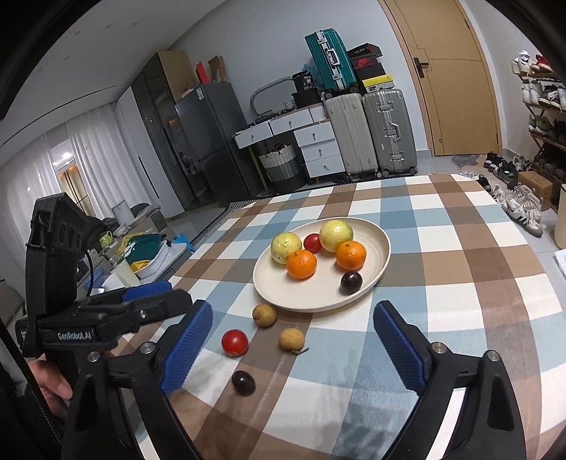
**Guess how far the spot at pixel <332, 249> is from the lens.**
30.7 cm

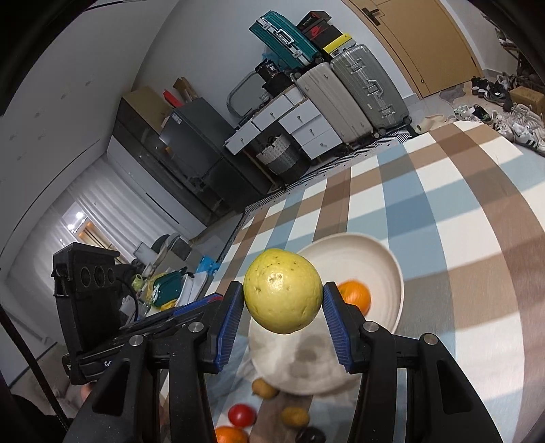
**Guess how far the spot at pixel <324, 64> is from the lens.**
117.0 cm

